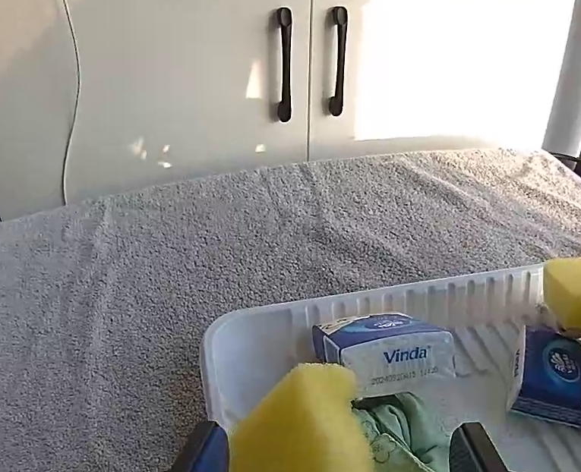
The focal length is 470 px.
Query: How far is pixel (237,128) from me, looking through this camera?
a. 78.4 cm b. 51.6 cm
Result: b. 51.6 cm
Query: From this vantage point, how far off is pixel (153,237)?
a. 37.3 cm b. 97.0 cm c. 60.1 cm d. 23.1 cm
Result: a. 37.3 cm
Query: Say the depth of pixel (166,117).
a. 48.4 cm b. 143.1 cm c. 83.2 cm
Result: a. 48.4 cm
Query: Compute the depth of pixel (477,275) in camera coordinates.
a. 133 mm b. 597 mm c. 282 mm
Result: c. 282 mm
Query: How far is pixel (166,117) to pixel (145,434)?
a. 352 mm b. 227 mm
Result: a. 352 mm
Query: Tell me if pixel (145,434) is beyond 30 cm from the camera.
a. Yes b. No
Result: b. No
